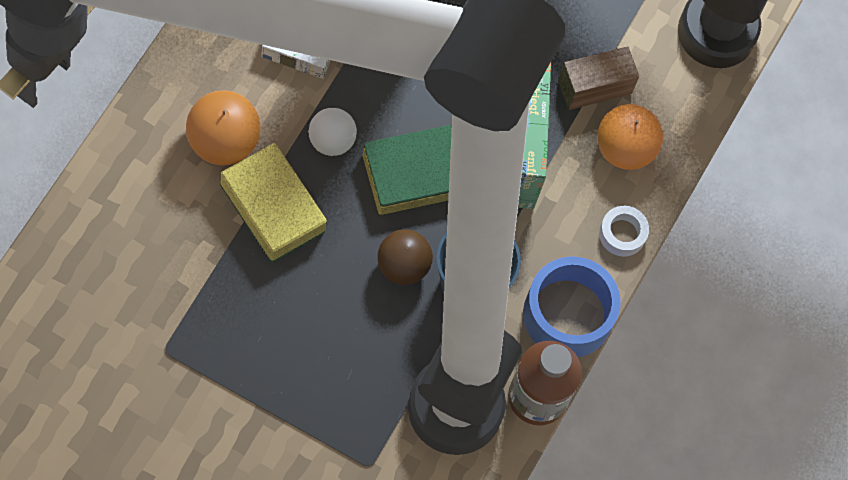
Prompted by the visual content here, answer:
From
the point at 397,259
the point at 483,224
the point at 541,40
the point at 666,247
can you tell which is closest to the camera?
the point at 541,40

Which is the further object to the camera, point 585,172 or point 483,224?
point 585,172

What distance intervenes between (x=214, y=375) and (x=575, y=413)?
1.094 meters

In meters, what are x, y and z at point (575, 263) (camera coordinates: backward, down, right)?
(-2.414, 0.024, 0.155)

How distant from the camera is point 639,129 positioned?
245.7cm

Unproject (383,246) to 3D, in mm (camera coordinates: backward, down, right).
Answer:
(-2403, 7, -41)

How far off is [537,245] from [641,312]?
1.004 meters

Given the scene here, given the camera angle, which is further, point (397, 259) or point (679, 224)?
point (679, 224)

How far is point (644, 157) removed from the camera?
8.088 ft

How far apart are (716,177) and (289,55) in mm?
1201

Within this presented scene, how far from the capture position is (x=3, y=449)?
233.9 cm

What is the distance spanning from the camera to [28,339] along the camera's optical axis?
238.1cm

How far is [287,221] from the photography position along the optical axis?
2412 mm

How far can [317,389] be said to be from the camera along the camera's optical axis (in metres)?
2.389

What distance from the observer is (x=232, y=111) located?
2.413m

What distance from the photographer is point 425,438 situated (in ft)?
7.750

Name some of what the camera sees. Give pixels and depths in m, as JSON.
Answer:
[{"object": "block", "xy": [598, 78], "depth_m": 2.489}, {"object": "bottle", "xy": [544, 382], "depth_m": 2.308}]

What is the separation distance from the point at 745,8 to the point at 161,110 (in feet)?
2.023
